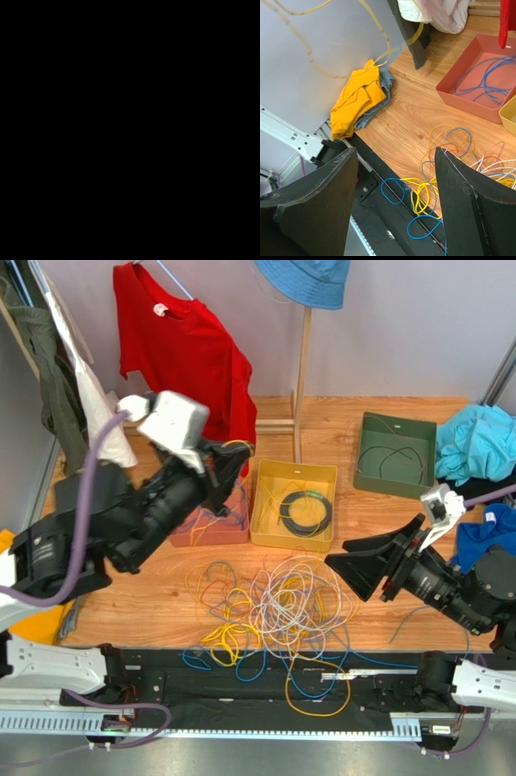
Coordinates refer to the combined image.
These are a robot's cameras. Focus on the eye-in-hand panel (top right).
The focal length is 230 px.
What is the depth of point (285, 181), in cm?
82.2
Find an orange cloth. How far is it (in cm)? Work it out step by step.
Location: (358, 98)
Opposite edges: (330, 127), (379, 73)
Size in pixels = √((379 − 330)² + (127 − 73)²) = 73 px
True size ≈ 24.9 cm
Depth = focal length × true size / size in pixels = 230 × 24.9 / 73 = 78.5 cm
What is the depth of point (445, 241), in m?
0.442
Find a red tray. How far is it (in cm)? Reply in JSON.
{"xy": [465, 103], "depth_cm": 53.8}
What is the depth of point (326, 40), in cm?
76.5
